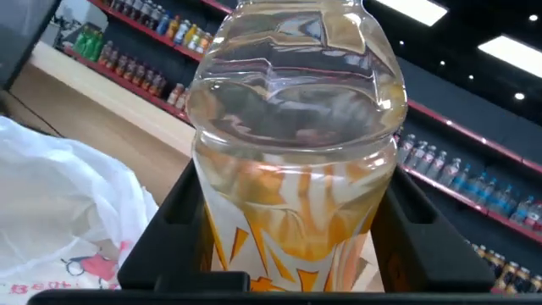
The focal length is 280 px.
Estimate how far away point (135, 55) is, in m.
2.188
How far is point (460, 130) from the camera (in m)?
2.117
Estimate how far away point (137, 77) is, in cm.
211.8
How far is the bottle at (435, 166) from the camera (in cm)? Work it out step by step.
Actual size ≈ 22.2 cm
Edge pixels: (430, 178), (444, 150)
Size in the image = √((444 − 430)² + (178 − 150)²) = 31 px
Distance from the camera = focal length × actual size / size in the image = 280 × 22.2 / 31 = 200.5 cm
